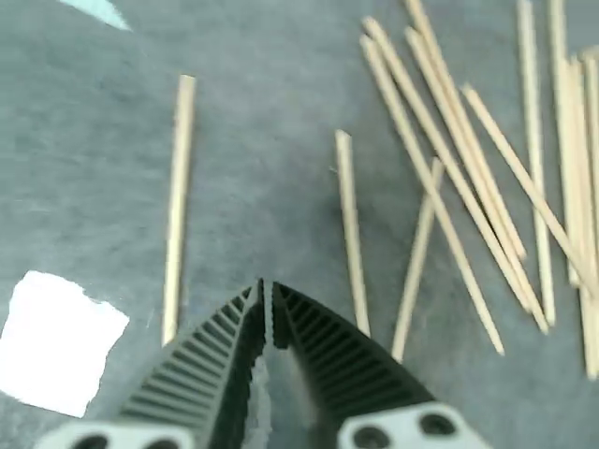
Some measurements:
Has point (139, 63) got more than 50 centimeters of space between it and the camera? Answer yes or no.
No
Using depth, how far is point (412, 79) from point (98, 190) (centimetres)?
18 centimeters
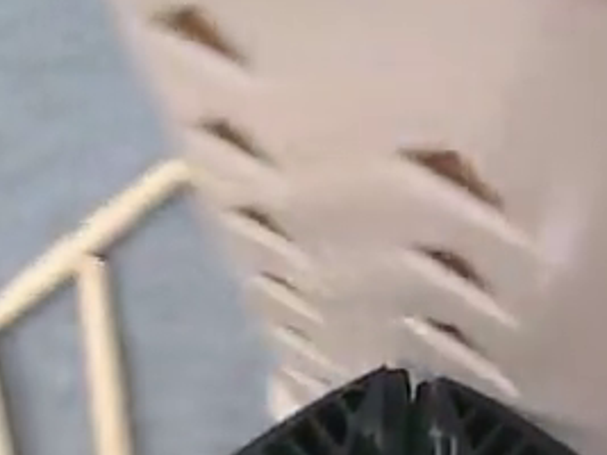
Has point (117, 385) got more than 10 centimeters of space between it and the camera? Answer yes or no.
Yes
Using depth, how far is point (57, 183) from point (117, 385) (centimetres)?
5 centimeters
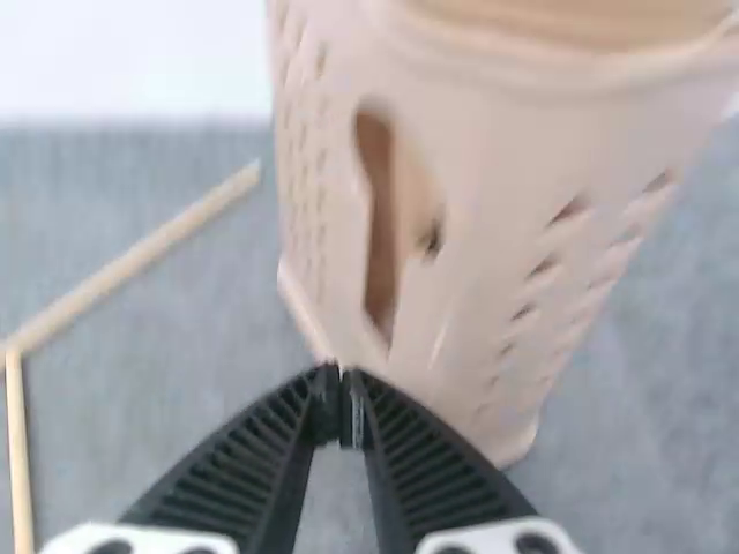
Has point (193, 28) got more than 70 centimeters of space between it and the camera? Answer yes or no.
No
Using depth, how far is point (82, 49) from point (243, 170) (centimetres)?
13 centimeters
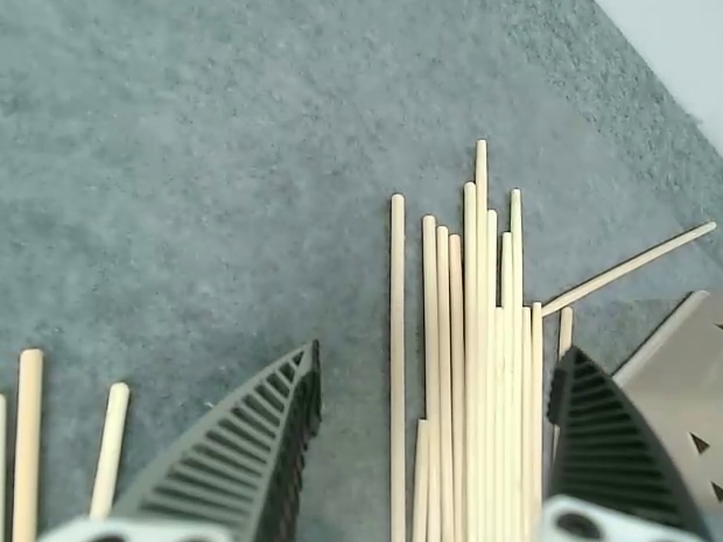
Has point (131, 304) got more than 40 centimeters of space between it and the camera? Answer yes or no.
No
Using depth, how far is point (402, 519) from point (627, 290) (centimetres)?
20 centimeters
